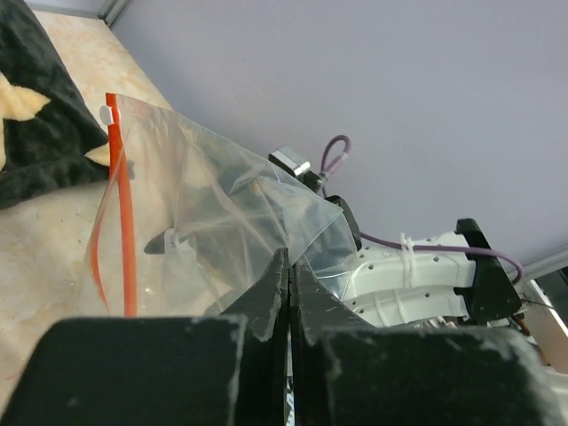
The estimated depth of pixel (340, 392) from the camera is 3.1 cm.
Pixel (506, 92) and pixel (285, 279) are 69.9 cm apart.
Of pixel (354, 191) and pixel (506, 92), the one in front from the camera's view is pixel (506, 92).
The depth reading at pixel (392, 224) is 79.5 cm.
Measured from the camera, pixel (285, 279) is 11.1 cm away.
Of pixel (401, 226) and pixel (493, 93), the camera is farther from pixel (401, 226).
